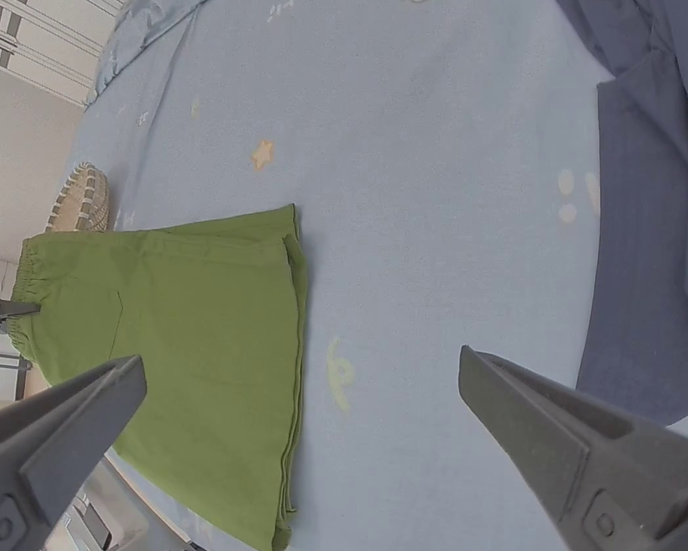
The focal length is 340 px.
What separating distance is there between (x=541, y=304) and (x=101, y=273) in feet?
1.678

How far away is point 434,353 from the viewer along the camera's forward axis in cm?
22.2

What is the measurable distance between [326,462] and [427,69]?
12.52 inches

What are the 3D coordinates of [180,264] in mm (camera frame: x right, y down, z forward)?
(-185, -7, 362)

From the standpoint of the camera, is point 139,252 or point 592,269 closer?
point 592,269

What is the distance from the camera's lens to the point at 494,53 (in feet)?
0.712

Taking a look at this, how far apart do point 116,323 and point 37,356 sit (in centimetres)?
17.9

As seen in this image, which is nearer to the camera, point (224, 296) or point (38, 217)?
point (224, 296)

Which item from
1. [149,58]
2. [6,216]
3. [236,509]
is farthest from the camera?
[6,216]

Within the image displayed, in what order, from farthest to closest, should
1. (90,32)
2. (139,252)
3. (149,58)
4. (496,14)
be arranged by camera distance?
(90,32) > (149,58) > (139,252) > (496,14)

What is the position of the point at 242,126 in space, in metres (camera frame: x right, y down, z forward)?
(-0.121, -0.177, 0.371)

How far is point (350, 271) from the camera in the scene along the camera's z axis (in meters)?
0.265

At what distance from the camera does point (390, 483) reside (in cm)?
22.2

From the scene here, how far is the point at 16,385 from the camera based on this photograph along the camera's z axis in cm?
239.2

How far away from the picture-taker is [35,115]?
189.1 centimetres

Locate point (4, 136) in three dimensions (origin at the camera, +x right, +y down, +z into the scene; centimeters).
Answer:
(-275.0, -97.7, 176.3)

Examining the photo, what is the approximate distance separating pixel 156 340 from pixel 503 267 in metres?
0.351

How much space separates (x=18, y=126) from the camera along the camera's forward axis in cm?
182.6

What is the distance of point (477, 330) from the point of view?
0.210 meters

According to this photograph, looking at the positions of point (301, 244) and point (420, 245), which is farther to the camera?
point (301, 244)

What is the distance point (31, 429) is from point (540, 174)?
9.96 inches

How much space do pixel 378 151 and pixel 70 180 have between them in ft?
2.376

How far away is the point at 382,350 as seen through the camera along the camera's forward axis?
0.242 meters
